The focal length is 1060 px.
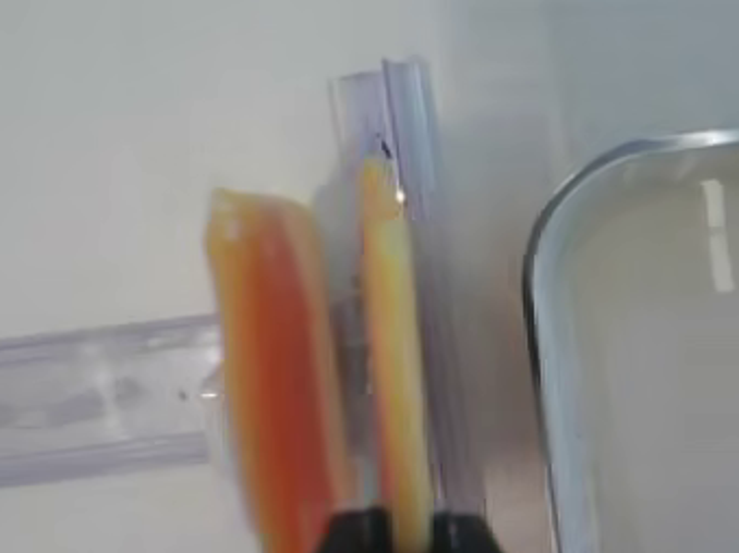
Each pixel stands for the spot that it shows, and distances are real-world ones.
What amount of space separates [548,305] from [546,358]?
1.2 cm

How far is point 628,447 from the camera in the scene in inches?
9.67

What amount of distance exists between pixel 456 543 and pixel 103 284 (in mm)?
164

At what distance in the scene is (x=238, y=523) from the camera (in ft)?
0.831

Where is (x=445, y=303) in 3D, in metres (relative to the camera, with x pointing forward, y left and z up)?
(0.241, -0.017, -0.006)

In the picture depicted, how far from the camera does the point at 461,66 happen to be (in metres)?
0.235

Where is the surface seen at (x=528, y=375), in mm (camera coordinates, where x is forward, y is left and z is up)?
(244, -37, -23)

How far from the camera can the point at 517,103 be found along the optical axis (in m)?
0.235

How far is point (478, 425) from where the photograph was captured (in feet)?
0.804

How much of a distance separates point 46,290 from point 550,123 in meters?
0.120

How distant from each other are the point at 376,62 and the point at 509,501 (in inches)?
4.15

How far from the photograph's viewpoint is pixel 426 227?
0.784 feet

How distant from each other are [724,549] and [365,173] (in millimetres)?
122

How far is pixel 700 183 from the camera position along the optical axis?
23.6cm

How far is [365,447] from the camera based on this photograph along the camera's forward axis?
0.248m

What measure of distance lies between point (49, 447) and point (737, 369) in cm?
16.1

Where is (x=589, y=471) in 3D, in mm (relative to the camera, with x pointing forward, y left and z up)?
(246, -51, -45)

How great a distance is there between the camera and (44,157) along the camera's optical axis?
244 mm
